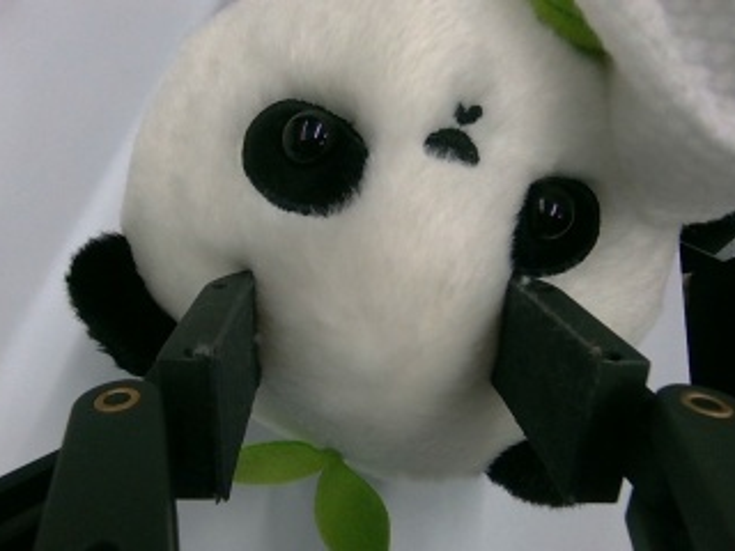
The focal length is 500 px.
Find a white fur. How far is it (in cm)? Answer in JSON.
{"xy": [382, 276], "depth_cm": 9.9}
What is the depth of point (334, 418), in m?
0.114
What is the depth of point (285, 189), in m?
0.104
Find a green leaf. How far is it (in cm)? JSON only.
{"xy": [274, 462], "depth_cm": 14.8}
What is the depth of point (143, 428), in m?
0.060
